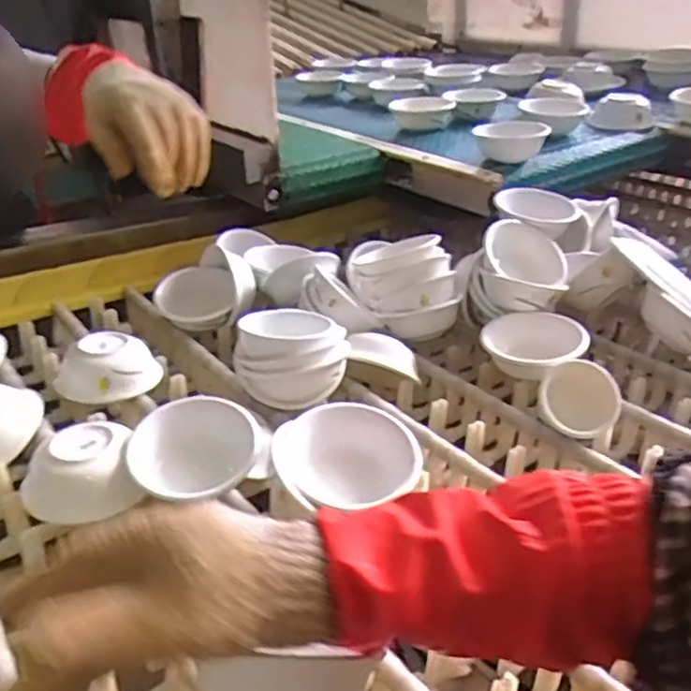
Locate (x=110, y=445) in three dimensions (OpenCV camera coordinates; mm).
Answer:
(-202, 86, 591)

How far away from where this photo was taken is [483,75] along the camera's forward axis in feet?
4.544

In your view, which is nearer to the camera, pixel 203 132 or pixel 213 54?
pixel 203 132

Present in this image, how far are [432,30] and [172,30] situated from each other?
1161 mm

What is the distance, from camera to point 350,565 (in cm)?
34.1

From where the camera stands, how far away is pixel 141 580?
0.324m

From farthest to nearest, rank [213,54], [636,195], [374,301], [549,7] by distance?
1. [549,7]
2. [636,195]
3. [213,54]
4. [374,301]

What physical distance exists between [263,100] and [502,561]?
2.710ft

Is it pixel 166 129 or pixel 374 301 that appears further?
pixel 374 301

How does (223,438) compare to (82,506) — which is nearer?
(82,506)

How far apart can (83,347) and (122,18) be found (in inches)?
32.41

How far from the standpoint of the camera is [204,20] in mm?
1046

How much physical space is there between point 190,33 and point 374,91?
0.395 metres

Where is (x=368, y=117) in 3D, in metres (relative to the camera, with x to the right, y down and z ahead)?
(0.043, -0.431, 1.302)

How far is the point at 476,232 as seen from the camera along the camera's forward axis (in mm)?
1155

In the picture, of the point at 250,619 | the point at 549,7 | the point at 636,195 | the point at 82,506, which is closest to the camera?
the point at 250,619

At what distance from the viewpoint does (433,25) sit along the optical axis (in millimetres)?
2023

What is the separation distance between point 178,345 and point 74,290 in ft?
0.706

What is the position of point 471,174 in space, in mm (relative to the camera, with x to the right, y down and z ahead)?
(178, -241, 973)

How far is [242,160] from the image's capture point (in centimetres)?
101.0

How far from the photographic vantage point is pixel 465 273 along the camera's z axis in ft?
2.895

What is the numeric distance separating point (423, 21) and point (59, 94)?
1.484 m

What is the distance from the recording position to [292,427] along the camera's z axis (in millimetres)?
589
